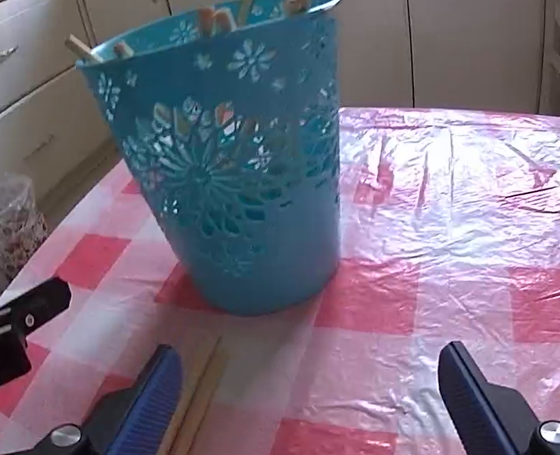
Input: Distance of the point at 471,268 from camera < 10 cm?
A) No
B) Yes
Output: A) No
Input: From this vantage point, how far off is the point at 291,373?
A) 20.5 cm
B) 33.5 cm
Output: A) 20.5 cm
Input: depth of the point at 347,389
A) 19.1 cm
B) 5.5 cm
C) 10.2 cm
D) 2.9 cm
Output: A) 19.1 cm
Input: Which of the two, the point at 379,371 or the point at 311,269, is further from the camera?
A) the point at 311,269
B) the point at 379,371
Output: A) the point at 311,269
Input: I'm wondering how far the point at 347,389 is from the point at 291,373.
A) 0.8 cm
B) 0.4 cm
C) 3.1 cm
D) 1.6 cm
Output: C) 3.1 cm
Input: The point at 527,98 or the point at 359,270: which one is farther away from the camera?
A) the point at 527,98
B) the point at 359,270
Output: A) the point at 527,98
